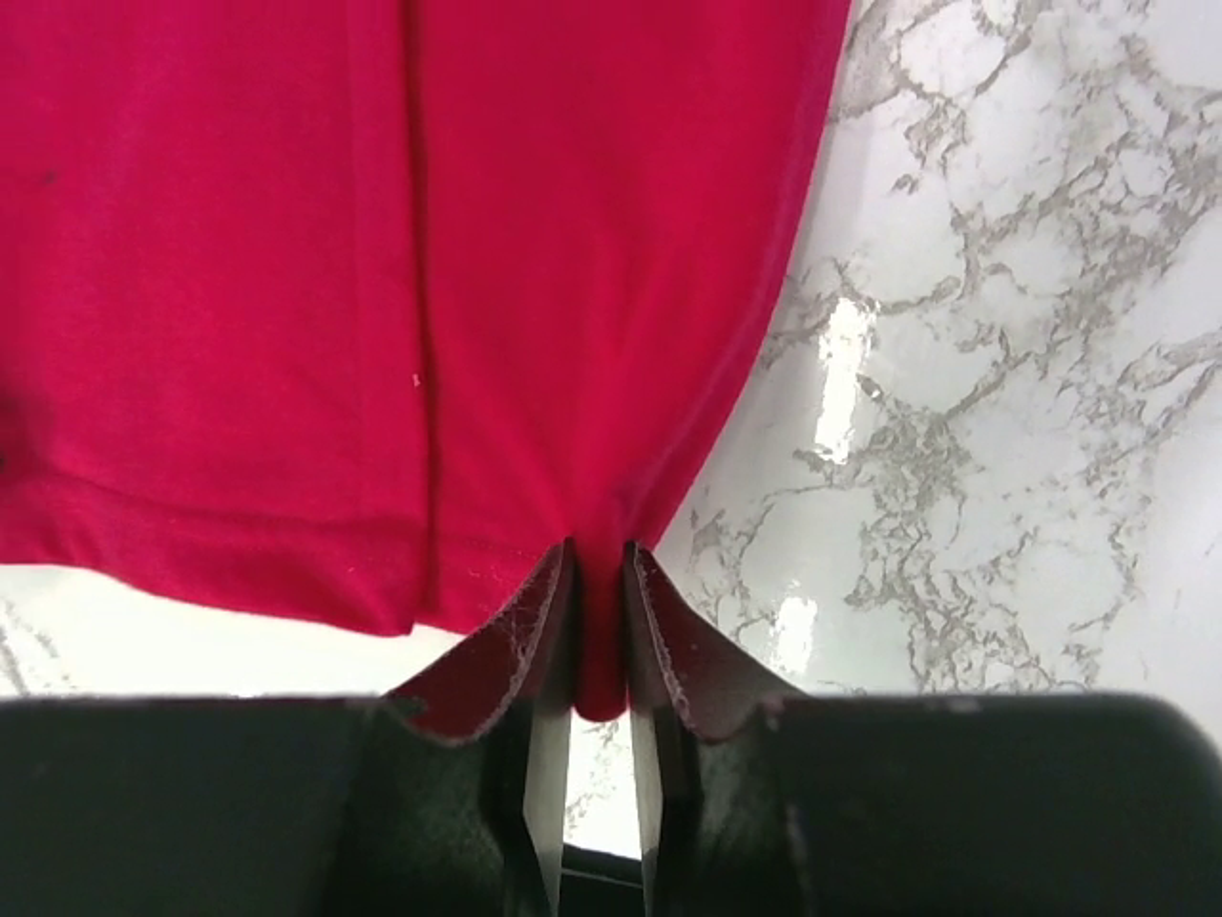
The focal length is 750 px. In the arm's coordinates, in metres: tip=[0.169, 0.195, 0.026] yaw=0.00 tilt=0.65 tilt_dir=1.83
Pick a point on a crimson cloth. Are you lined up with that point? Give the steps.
Crimson cloth: pixel (388, 295)
Spot straight below the gripper: (598, 563)
Error right in the picture ≈ -0.047 m
Error up in the picture ≈ 0.052 m
Picture right, in the arm's axes = (cos(yaw), sin(yaw)) = (cos(0.00), sin(0.00)) = (1.000, 0.000)
Picture up, in the arm's axes = (-sin(yaw), cos(yaw)) = (0.000, 1.000)
Move = error right * picture right + error up * picture up = -0.047 * (1.000, 0.000) + 0.052 * (0.000, 1.000) = (-0.047, 0.052) m
New position = tip + move = (0.169, 0.195) + (-0.047, 0.052) = (0.122, 0.247) m
Length of the move = sqrt((-0.047)^2 + 0.052^2) = 0.070 m
Lined up (within 0.02 m)? 0.070 >= 0.02, so no
